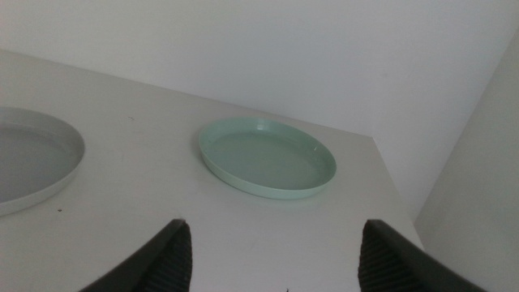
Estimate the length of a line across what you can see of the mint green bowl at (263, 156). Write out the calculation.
Actual span ~ 18.2 cm
Opposite edges: (199, 139), (332, 177)
Span in the image = sqrt((332 - 199)**2 + (177 - 139)**2) = 138 px
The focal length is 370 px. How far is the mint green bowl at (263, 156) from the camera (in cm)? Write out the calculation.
Depth = focal length * actual span / span in the image = 370 * 18.2 / 138 = 48.8 cm
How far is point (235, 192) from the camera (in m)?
0.42
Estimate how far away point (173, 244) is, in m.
0.10
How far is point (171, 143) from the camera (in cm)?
48.8
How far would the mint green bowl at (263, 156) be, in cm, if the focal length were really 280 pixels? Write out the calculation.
Depth = focal length * actual span / span in the image = 280 * 18.2 / 138 = 36.9 cm
